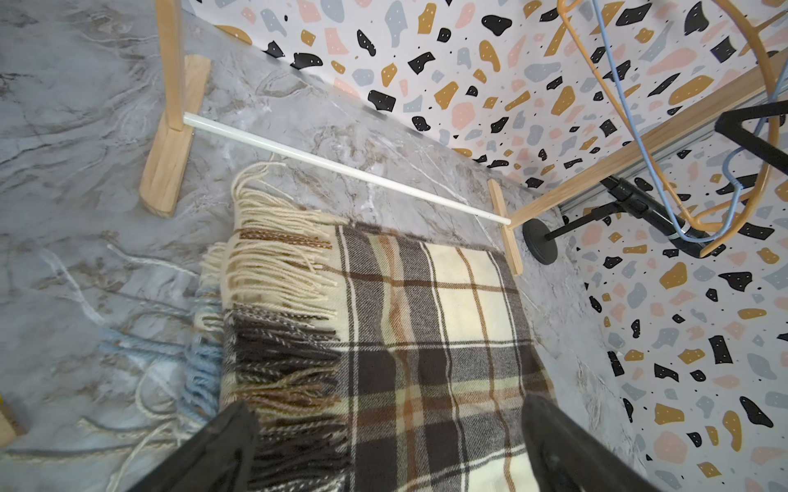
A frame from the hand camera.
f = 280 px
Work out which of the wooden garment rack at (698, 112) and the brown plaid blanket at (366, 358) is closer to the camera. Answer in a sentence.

Between the wooden garment rack at (698, 112) and the brown plaid blanket at (366, 358), the one more in the foreground is the brown plaid blanket.

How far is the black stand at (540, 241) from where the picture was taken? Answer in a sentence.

The depth of the black stand at (540, 241) is 0.647 metres.

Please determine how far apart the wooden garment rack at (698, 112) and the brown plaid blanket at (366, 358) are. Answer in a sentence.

Measured point to point, the wooden garment rack at (698, 112) and the brown plaid blanket at (366, 358) are 0.523 metres apart.

